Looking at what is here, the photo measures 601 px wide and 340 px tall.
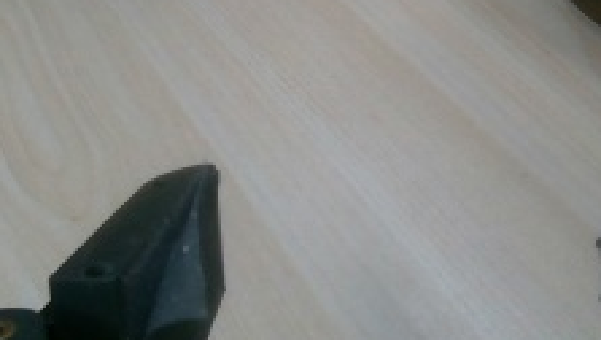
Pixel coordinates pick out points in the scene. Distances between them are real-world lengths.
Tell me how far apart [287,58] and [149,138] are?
0.06m

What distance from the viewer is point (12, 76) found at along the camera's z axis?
244mm

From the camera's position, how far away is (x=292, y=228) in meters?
0.19

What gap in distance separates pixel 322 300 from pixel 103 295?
0.361 ft

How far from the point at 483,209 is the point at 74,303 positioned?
0.461 ft

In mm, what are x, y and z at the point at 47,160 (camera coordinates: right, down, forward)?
(-88, -3, 216)

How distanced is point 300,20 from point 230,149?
7.0cm

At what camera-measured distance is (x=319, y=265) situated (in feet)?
0.58

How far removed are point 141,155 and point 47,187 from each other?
1.27 inches

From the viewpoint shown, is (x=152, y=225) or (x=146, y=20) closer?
(x=152, y=225)

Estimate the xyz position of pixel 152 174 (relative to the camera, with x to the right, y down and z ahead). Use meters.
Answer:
(-0.050, 0.001, 0.207)

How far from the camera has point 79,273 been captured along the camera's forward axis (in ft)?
0.23

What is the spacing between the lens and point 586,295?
0.16 metres

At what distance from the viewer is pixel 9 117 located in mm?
231

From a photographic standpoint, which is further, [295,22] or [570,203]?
[295,22]

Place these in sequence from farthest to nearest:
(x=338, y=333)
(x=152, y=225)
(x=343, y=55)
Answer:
(x=343, y=55), (x=338, y=333), (x=152, y=225)

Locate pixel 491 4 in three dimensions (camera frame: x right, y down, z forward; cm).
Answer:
(8.0, -7.0, 23.7)

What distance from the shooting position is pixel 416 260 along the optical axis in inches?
6.86

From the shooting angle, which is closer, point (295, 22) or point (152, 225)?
point (152, 225)

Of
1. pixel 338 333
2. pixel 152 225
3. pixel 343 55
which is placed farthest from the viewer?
pixel 343 55

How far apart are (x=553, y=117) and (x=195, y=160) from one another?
0.13m

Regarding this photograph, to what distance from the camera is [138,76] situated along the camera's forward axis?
236 mm

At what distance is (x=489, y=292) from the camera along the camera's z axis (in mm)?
165
